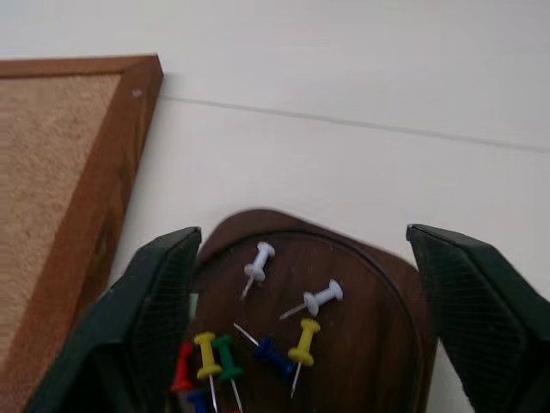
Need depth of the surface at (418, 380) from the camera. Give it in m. 0.115 m or so.
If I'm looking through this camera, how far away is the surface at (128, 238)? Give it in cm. I'd say 14.9 cm.
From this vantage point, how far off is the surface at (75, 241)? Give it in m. That's 0.139 m.
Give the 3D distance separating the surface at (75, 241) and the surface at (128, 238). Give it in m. Roughly 0.021 m.
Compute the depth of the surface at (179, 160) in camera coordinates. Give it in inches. I'd estimate 7.0 in.
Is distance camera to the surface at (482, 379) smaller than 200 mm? Yes.
